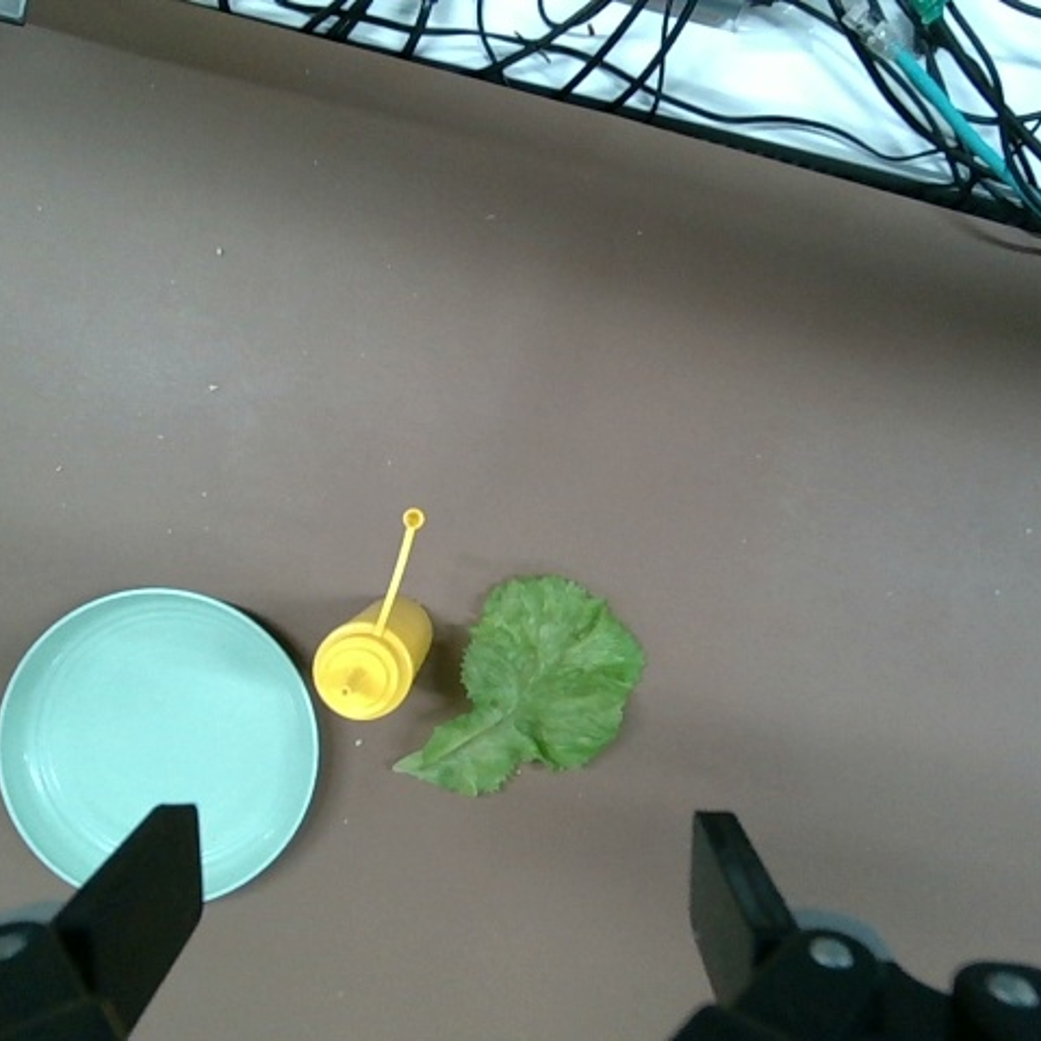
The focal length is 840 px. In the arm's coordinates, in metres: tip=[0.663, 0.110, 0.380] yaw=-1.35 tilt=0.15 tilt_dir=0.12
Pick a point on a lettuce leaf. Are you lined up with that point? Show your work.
Lettuce leaf: pixel (534, 677)
Where the gripper would land: (478, 636)
Error right in the image ~ 0.036 m
Error up in the image ~ -0.027 m
Image right, in the arm's axes = (cos(yaw), sin(yaw)) = (cos(-1.35), sin(-1.35)) = (0.219, -0.976)
Image up, in the arm's axes = (-sin(yaw), cos(yaw)) = (0.976, 0.219)
Move = error right * image right + error up * image up = 0.036 * (0.219, -0.976) + (-0.027) * (0.976, 0.219) = (-0.018, -0.041) m
New position = tip + move = (0.663, 0.110) + (-0.018, -0.041) = (0.645, 0.069) m
Length of the move = sqrt((-0.018)**2 + (-0.041)**2) = 0.045 m
Lined up (within 0.02 m)? 0.045 >= 0.02, so no
